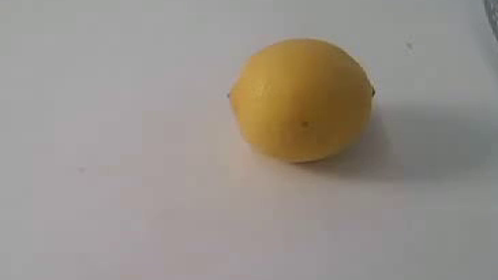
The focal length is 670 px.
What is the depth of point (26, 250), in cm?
28.7
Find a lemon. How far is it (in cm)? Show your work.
Pixel: (302, 99)
Endpoints: (240, 131), (364, 70)
Size in pixels = √((364 - 240)² + (131 - 70)²) = 138 px
True size ≈ 6.0 cm
Distance from the camera = focal length · true size / size in pixels = 670 · 6.0 / 138 = 29.1 cm
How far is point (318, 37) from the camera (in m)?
0.40
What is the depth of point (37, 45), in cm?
40.4
